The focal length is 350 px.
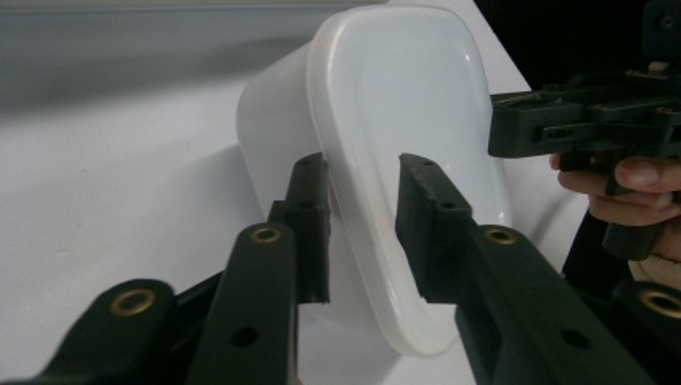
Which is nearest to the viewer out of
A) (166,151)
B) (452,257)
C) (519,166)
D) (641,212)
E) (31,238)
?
(452,257)

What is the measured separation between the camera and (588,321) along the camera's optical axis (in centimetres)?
5.2

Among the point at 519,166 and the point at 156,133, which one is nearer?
the point at 156,133

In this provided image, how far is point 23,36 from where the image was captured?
0.137m

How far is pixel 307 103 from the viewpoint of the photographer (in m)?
0.108

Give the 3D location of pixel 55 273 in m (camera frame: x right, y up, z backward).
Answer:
(-0.094, -0.027, -0.114)

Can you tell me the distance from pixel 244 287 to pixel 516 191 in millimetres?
338

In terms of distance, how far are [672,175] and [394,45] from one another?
156mm

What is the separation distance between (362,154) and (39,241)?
0.111 meters

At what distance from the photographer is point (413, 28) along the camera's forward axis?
0.142 m

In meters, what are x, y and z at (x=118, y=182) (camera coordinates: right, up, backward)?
(-0.087, 0.004, -0.136)

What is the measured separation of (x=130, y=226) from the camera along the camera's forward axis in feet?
0.437

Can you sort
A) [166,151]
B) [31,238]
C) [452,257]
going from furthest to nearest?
[166,151] → [31,238] → [452,257]

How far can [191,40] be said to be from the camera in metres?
0.183

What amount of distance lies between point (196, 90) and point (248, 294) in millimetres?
145

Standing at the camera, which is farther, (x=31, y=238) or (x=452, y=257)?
(x=31, y=238)

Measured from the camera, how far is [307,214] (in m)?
0.080

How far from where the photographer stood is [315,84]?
0.105m

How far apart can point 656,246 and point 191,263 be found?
0.860 ft

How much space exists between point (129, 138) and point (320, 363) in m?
0.128

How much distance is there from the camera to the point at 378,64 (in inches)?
4.92

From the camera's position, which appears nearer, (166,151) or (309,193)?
(309,193)

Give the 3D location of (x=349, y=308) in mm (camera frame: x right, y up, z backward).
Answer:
(4, -45, -133)
